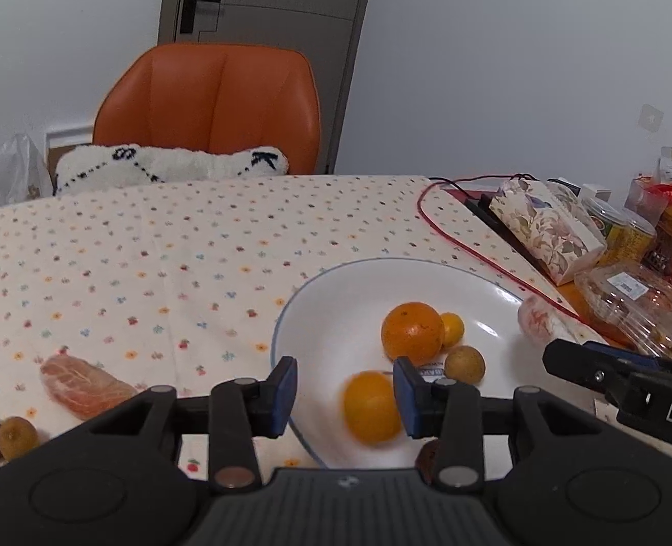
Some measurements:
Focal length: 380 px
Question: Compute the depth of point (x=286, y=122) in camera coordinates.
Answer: 67.1 centimeters.

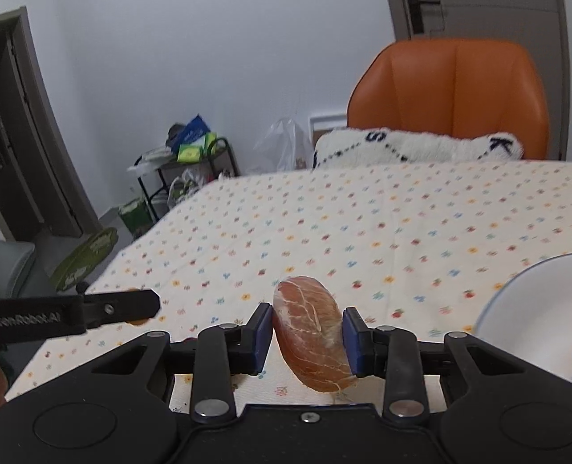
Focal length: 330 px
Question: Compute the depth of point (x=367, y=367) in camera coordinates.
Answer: 9.6 centimeters.

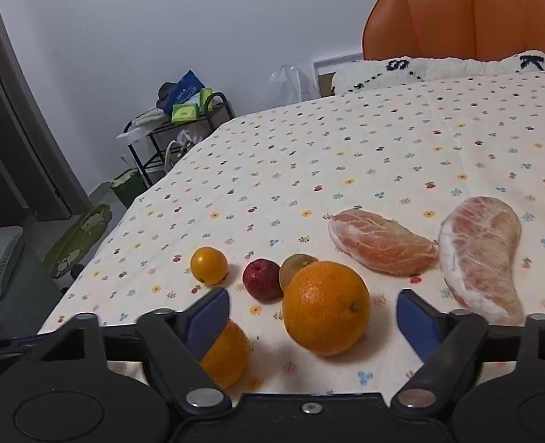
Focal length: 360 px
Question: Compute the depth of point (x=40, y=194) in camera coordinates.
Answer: 256.7 centimeters.

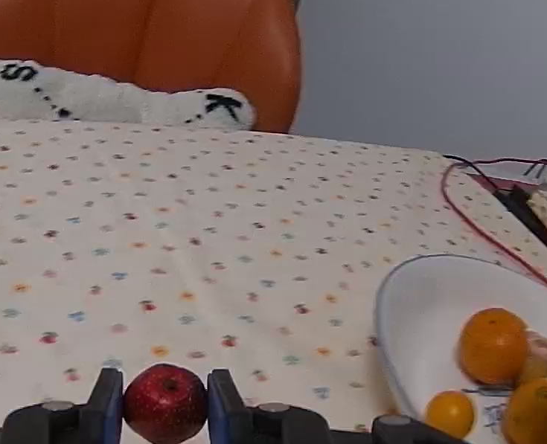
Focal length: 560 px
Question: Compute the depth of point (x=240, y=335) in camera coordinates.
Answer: 28.0 centimeters.

